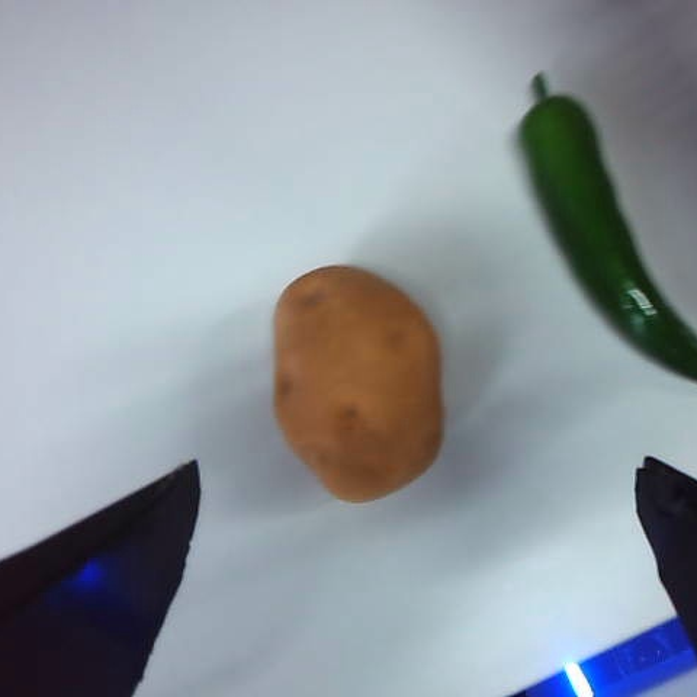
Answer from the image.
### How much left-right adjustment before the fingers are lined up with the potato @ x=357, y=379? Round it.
2cm to the left.

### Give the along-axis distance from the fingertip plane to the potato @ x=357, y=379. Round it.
9cm.

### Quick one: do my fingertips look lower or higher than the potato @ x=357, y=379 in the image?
Lower.

